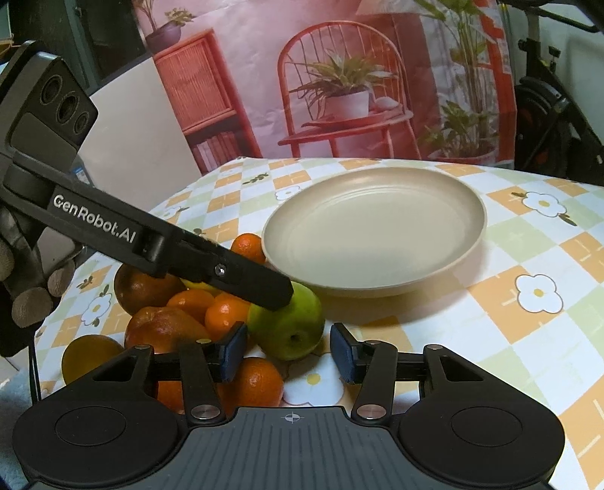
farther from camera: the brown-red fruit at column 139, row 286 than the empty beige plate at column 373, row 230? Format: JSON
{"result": false}
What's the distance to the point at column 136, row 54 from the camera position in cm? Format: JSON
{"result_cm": 91.5}
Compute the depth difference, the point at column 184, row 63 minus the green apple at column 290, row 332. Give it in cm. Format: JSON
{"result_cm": 50.2}
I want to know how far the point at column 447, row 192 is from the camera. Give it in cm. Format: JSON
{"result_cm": 23.5}
